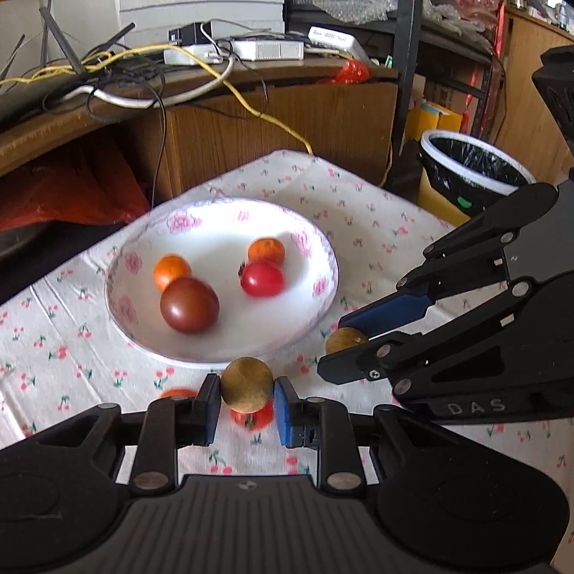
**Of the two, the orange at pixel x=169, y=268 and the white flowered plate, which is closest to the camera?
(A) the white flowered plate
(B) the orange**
B

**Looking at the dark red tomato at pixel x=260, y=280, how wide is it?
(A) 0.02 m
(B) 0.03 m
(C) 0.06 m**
B

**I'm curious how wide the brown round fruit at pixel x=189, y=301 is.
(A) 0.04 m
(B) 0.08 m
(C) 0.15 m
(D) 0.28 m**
A

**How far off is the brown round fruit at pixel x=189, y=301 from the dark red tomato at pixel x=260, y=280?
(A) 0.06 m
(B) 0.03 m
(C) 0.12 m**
A

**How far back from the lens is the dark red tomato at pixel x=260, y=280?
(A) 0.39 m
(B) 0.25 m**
B

